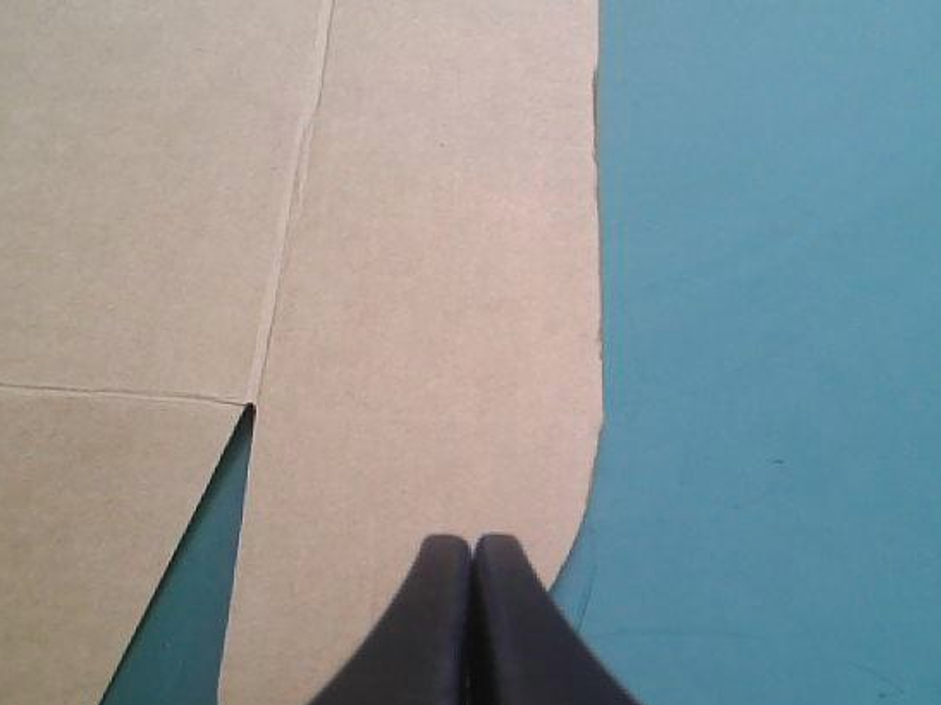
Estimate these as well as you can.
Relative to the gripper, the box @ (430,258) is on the left.
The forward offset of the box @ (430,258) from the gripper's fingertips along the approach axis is 5.9 in.
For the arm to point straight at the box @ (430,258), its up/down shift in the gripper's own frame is 0.6 in up.
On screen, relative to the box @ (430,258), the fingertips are lower.
